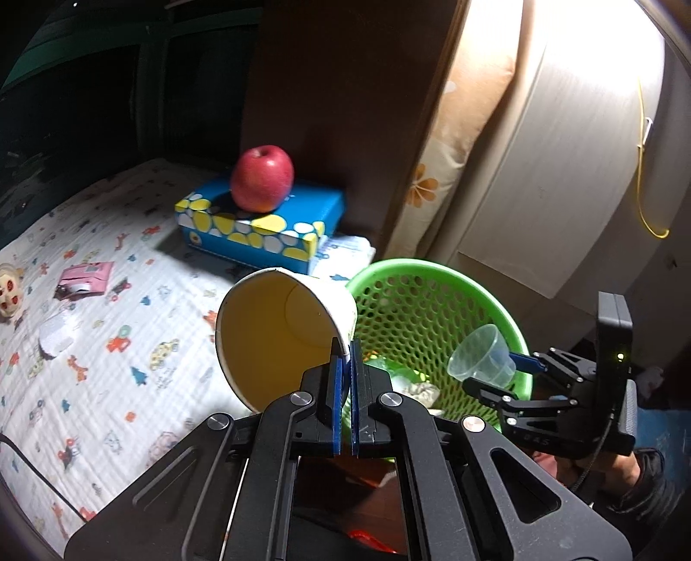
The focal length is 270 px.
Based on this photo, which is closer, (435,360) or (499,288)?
(435,360)

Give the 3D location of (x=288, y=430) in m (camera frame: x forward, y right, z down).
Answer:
(0.064, -0.016, 0.042)

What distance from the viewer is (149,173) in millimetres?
529

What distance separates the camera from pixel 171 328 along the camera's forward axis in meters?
0.28

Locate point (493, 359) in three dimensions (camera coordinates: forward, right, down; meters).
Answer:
(0.205, 0.130, 0.072)

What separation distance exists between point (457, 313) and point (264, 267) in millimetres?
302

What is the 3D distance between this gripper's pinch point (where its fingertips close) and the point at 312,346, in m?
0.05

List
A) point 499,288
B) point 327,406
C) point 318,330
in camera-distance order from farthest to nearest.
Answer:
point 499,288 > point 318,330 > point 327,406

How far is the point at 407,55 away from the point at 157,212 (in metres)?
0.53

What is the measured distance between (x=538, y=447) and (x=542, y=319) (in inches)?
30.43

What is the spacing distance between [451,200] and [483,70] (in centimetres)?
46.0

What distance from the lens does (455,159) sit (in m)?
0.60

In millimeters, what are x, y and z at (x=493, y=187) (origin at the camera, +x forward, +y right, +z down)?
(537, 346, -216)

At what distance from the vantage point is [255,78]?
330 mm

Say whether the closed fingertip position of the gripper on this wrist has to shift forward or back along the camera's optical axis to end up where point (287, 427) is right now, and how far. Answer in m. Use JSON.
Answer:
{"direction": "back", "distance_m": 0.066}

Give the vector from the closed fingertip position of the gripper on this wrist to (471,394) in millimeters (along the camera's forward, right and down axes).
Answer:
(73, 111, 69)

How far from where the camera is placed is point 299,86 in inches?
12.94

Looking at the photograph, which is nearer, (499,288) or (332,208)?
(332,208)

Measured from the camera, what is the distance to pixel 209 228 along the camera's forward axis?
1.073ft

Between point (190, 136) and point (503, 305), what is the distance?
105.6 cm

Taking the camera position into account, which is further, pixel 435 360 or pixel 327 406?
pixel 435 360

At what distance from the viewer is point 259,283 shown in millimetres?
138

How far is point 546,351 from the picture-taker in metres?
0.78

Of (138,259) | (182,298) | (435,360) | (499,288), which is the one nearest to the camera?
(182,298)

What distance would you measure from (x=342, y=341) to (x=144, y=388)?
10.39 inches

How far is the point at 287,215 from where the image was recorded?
0.34 metres

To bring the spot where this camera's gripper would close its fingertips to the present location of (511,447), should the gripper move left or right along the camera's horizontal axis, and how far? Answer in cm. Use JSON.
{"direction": "right", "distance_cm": 4.5}
